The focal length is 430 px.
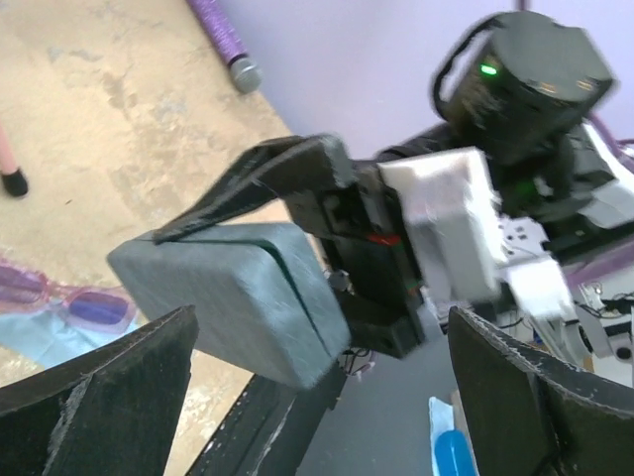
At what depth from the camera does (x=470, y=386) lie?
119mm

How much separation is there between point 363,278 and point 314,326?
2.17 inches

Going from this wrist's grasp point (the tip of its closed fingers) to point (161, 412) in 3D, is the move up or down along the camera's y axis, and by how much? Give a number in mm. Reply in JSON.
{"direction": "down", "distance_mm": 22}

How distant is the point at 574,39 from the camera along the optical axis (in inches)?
7.64

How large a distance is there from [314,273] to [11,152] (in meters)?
0.375

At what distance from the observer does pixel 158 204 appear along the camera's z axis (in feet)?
1.796

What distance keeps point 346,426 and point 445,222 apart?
53.2cm

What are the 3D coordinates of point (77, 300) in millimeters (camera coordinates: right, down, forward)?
(-224, 59, 412)

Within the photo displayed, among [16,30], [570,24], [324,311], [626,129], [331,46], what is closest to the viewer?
[324,311]

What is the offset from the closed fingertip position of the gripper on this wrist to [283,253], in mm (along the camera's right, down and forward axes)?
(-15, -19, 22)

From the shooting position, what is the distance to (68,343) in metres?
0.408

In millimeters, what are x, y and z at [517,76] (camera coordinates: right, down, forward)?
(88, -70, 181)

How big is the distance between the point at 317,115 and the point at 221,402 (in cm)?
54.4

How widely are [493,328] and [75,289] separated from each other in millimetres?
426

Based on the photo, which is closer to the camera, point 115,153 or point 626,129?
point 115,153

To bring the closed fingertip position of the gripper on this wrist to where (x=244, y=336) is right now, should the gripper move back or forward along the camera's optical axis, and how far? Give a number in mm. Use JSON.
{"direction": "forward", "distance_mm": 39}

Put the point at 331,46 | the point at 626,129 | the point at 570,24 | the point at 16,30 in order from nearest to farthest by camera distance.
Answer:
the point at 16,30
the point at 570,24
the point at 626,129
the point at 331,46

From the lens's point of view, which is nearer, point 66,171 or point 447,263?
point 447,263

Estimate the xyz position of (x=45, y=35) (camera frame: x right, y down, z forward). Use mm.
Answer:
(-331, -247, 539)

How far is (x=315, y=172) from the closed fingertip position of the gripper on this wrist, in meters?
0.066

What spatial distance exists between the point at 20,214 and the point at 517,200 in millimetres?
450

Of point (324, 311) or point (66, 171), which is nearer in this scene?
point (324, 311)

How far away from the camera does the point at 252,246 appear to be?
6.68 inches

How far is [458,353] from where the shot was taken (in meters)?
0.132

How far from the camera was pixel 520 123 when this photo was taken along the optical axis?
196 mm

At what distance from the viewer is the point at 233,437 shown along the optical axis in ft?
1.569

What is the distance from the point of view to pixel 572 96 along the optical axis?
18.1 cm
